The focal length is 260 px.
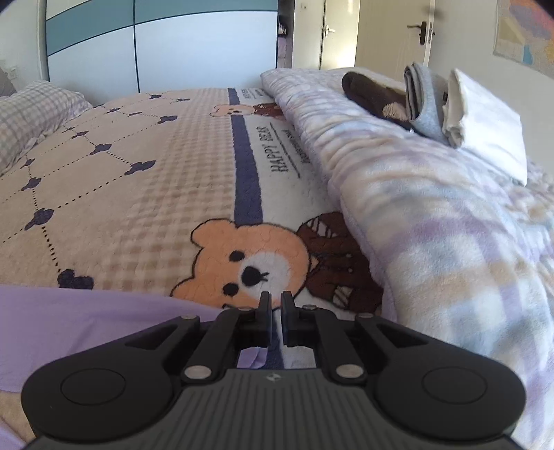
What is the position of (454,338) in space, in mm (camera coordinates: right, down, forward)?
(78, 44, 84)

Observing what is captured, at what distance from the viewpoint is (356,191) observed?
0.595ft

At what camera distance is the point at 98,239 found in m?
0.265

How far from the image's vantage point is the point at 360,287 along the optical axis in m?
0.217

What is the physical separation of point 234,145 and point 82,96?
3.529 feet

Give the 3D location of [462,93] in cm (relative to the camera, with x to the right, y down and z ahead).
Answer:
(28.9, -21.6, 26.7)

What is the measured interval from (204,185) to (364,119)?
0.808 feet

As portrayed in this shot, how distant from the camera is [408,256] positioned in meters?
0.117

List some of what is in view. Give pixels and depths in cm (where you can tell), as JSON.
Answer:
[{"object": "lilac garment", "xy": [87, 328]}, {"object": "folded pastel quilt", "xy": [432, 225], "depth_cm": 12.0}, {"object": "wardrobe", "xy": [173, 45], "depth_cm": 114.9}]

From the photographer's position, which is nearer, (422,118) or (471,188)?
(471,188)

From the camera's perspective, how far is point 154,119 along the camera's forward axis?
2.113 feet

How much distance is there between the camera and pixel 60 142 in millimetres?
573

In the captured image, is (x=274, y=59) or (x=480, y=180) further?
(x=274, y=59)

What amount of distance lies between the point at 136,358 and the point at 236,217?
0.805 feet

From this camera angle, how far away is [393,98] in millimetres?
381

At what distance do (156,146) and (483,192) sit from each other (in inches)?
21.95

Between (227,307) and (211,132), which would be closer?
(227,307)

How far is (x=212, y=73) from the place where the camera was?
4.334 feet
